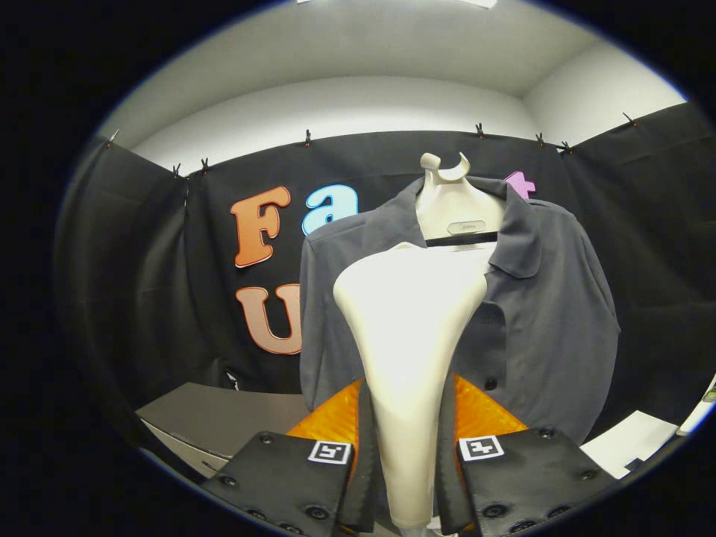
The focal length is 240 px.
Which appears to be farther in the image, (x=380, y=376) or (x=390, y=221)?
(x=390, y=221)

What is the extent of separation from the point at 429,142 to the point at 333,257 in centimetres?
98.1

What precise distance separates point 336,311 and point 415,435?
0.570 feet

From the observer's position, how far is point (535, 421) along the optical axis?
177mm

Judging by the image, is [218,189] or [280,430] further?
[218,189]

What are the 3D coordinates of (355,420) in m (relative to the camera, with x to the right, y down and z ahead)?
(-0.005, 0.078, 0.088)

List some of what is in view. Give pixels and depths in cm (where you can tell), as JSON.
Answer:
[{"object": "shirt", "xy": [541, 313], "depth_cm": 21.3}, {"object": "desk", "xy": [221, 418]}, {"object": "steamer", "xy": [407, 335], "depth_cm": 12.2}, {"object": "hanger", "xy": [448, 201]}]

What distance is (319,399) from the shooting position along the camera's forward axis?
0.22 meters

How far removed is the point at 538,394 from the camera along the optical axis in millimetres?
189

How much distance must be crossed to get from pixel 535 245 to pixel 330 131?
48.23 inches

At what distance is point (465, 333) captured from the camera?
22.3 cm

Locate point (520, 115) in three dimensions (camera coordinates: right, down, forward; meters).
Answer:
(1.124, -1.365, 1.108)

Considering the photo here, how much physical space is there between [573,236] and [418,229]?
0.741 ft

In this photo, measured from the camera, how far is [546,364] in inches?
7.77

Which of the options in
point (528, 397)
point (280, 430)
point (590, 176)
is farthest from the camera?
point (590, 176)

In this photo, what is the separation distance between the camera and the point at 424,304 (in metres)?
0.13

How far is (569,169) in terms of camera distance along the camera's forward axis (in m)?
0.87

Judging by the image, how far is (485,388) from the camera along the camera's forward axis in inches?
8.10
